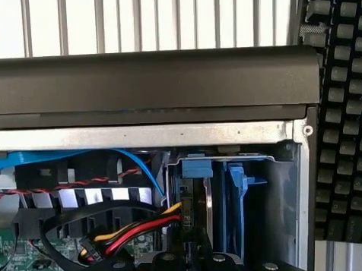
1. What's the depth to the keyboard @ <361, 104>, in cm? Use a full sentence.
The keyboard @ <361, 104> has a depth from the camera of 29 centimetres.
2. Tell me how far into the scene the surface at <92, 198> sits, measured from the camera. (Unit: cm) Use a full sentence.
The estimated depth of the surface at <92, 198> from the camera is 22 centimetres.
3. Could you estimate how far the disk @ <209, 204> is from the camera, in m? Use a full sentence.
The camera sees the disk @ <209, 204> at a depth of 0.17 metres.
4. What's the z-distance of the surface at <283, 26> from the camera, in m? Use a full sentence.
The surface at <283, 26> sits 0.33 metres from the camera.
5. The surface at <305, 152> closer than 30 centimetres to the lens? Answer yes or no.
yes
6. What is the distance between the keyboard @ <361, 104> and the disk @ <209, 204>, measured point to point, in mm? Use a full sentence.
distance from the keyboard @ <361, 104> to the disk @ <209, 204> is roughly 204 millimetres
